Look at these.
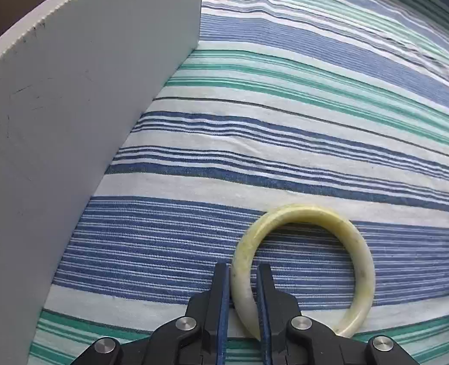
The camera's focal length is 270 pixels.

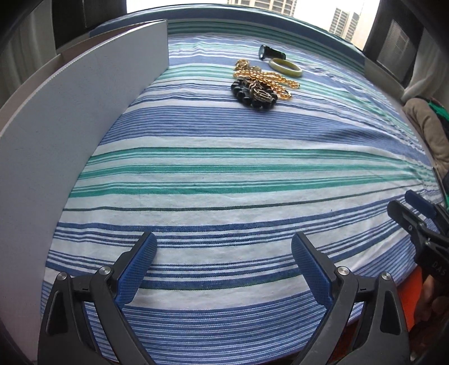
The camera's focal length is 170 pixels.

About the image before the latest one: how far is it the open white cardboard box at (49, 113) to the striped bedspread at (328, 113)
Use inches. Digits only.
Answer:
6.9
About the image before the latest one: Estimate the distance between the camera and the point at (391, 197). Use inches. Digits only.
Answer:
6.1
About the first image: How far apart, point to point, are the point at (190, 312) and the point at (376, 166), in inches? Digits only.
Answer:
6.1
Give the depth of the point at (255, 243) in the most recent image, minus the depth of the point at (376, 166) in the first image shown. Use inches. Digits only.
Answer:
-1.7
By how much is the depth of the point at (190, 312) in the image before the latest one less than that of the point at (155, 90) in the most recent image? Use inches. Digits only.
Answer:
4.8
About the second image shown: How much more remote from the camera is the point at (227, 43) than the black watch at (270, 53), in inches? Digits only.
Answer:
3.0
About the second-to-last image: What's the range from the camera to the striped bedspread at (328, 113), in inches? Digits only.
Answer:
7.2
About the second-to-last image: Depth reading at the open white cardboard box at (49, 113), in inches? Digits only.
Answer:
3.3
